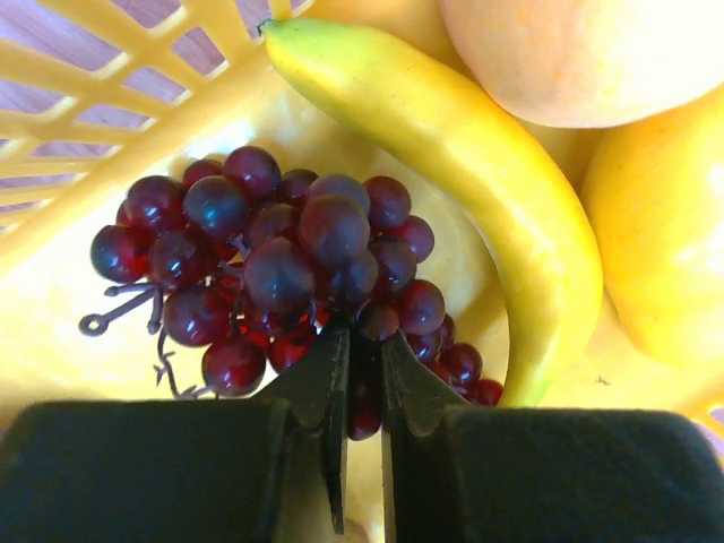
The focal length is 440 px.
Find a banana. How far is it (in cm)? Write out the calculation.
Position in the image: (475, 181)
Edge pixels: (356, 26), (578, 356)
Span in pixels = sqrt((578 - 356)^2 + (356 - 26)^2) = 398 px
True span: about 13.9 cm
Distance = focal length * true span / span in pixels = 440 * 13.9 / 398 = 15.4 cm
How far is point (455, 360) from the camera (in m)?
0.162
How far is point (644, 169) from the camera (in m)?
0.138
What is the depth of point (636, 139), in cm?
14.0
